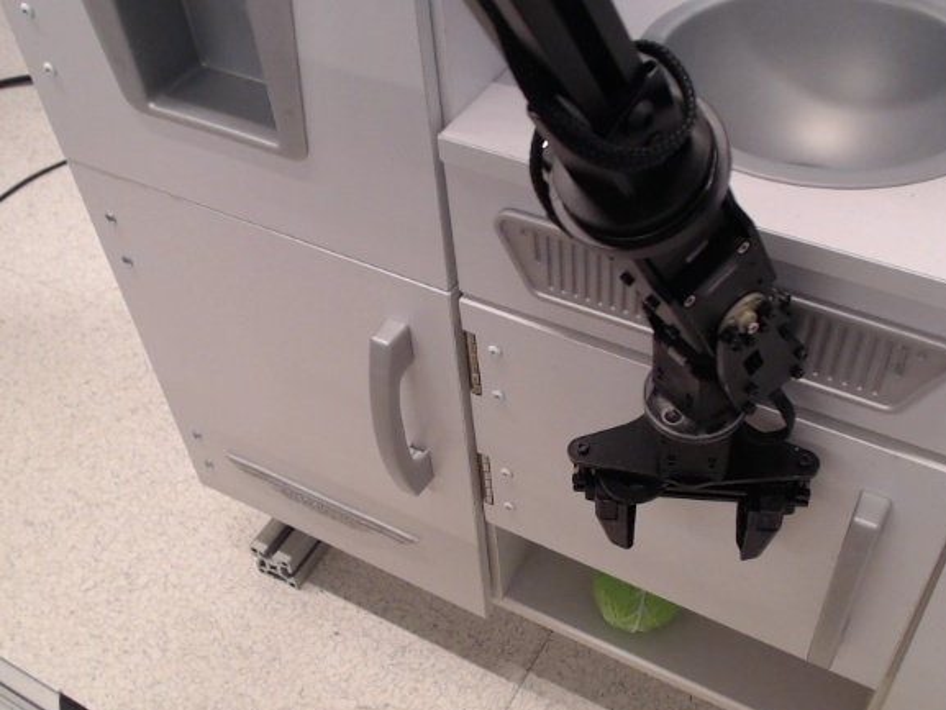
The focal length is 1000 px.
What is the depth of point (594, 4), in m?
0.20
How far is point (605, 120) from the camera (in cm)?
21.8
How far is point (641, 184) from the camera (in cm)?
23.4
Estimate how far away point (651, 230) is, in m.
0.25
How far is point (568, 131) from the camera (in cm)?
22.8
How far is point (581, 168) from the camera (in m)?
0.24
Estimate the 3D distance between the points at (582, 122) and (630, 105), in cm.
1.2
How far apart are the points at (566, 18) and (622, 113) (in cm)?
3.4
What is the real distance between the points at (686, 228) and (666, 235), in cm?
0.5
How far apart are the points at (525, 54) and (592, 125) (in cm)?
2.2
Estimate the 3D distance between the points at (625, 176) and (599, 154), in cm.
0.9
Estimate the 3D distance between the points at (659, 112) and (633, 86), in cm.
0.9
